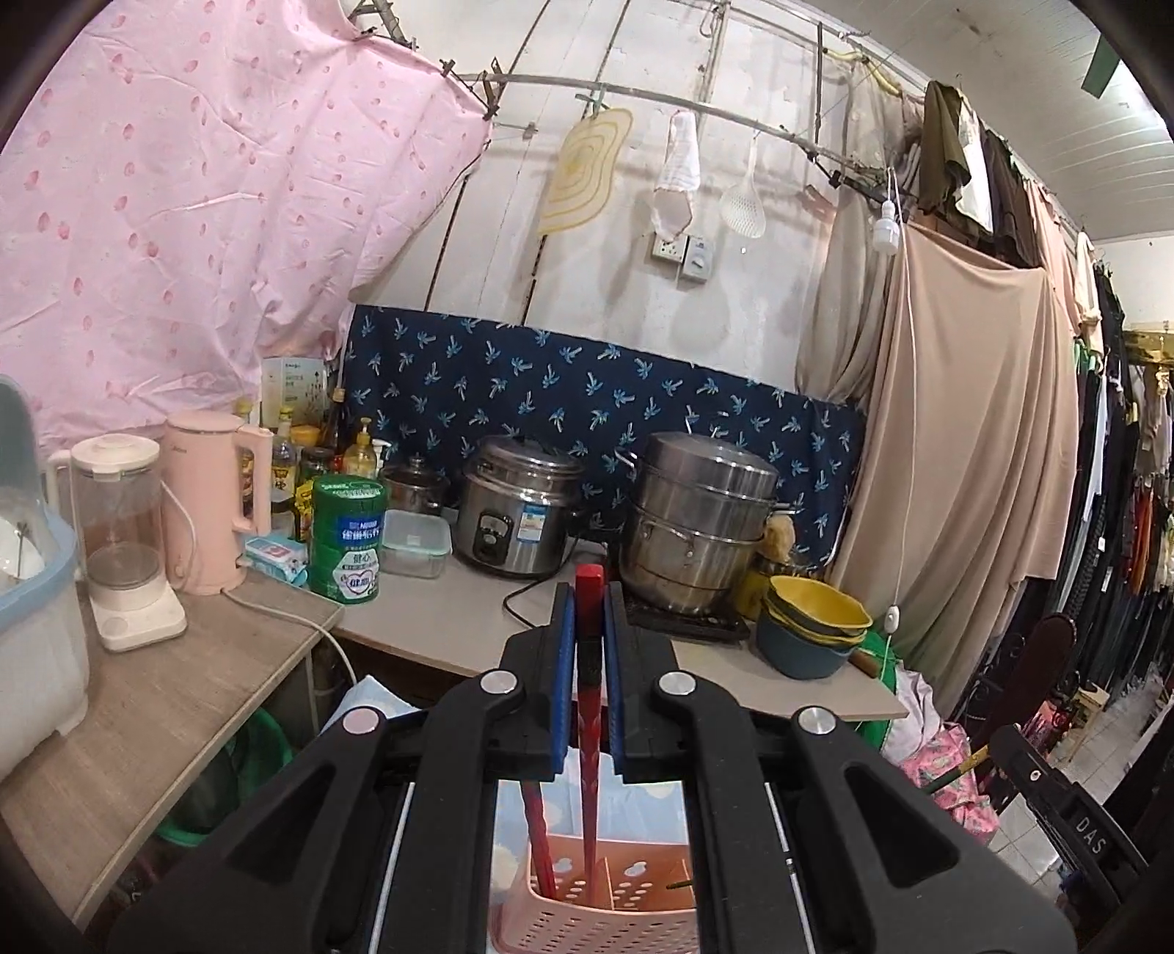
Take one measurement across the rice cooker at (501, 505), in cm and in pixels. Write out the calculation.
Real span ≈ 22.1 cm
Opposite edges: (462, 495), (568, 522)
Span in the image = √((568 − 462)² + (522 − 495)²) = 109 px
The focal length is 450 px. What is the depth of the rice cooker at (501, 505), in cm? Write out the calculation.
Distance = focal length × real span ÷ span in the image = 450 × 22.1 ÷ 109 = 91.2 cm
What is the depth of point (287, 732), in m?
0.56
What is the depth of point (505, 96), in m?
1.01
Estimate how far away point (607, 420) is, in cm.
111.3
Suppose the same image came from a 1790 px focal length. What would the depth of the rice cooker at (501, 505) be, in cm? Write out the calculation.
Distance = focal length × real span ÷ span in the image = 1790 × 22.1 ÷ 109 = 362.9 cm
